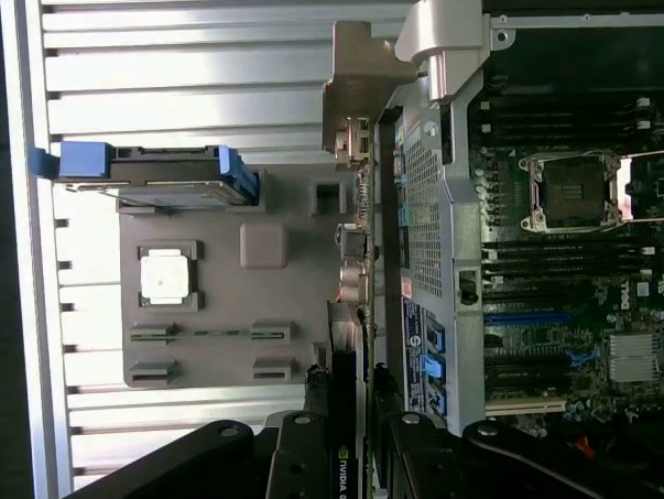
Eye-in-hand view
Question: Tell me the distance from the viewpoint to the surface at <603, 346>. Report lengths in centimetres. Reply in plain English.
Answer: 40.8 centimetres from the camera.

Question: The surface at <539, 387> — depth? Report lengths in centimetres. Reply in plain English.
Answer: 40.6 centimetres, roughly.

Question: how far away is the surface at <113, 10> from the camera in this shot
Report lengths in centimetres. Reply in plain English.
Answer: The depth is 40.8 centimetres.

Question: How far is the surface at <119, 408> from me, looking through this camera? Report lengths in centimetres. Reply in plain English.
Answer: It's 41.1 centimetres away.

Question: Quick check: how far is the surface at <539, 387> from the surface at <603, 346>? Report lengths in centimetres. Reply in plain English.
Answer: I'd say 7.4 centimetres.

Question: depth from camera for the surface at <624, 248>
Report lengths in centimetres. Reply in plain English.
Answer: Its depth is about 40.6 centimetres.

Question: distance from camera to the surface at <330, 216>? Report lengths in centimetres. Reply in plain English.
Answer: 40.7 centimetres, roughly.

